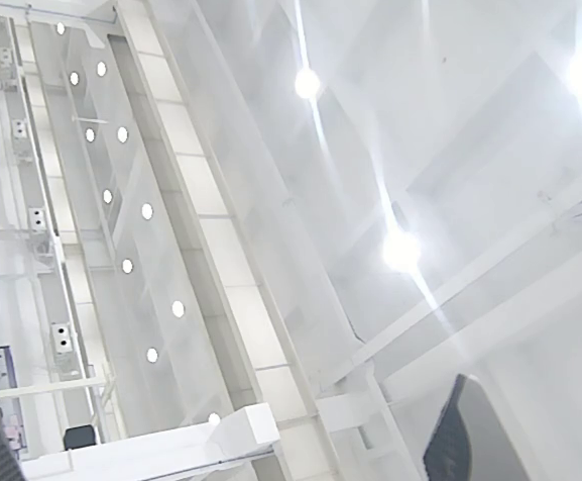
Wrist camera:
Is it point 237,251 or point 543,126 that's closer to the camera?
point 543,126
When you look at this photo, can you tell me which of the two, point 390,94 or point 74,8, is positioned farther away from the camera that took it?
point 74,8
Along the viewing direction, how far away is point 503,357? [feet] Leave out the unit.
13.0
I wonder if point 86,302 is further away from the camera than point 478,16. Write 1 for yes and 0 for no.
1
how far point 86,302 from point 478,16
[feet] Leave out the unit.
20.2
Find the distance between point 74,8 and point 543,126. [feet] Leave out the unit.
20.1
